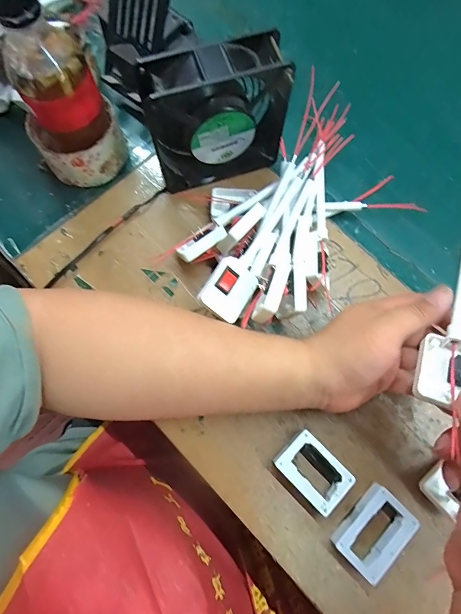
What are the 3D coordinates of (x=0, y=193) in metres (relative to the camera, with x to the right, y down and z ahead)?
(-0.239, -0.119, 0.362)

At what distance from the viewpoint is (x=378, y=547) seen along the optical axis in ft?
0.906

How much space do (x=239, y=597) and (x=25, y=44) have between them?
48.8cm

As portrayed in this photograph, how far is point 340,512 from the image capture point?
11.51 inches

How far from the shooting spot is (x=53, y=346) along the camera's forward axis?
0.238 m

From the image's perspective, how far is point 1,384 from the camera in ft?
0.696

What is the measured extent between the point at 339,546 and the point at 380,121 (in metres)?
0.422

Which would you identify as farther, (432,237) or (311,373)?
(432,237)

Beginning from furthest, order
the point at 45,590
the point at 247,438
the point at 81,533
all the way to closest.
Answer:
the point at 247,438, the point at 81,533, the point at 45,590

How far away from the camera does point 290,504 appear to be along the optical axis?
0.965 ft

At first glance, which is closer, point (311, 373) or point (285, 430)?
point (311, 373)

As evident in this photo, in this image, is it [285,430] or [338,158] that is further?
[338,158]

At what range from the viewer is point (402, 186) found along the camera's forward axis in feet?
1.225

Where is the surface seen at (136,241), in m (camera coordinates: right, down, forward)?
(-0.094, -0.066, 0.349)

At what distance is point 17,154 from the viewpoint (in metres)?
0.372

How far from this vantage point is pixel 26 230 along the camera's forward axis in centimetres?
35.4

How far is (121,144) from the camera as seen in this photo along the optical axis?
359 millimetres

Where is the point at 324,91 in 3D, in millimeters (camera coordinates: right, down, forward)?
(107, -245, 395)

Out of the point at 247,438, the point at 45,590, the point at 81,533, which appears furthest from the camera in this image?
the point at 247,438

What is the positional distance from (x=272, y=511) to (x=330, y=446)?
7.3 cm

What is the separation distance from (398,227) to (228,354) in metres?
0.240

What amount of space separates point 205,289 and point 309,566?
240 mm

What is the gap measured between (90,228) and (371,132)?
321 mm
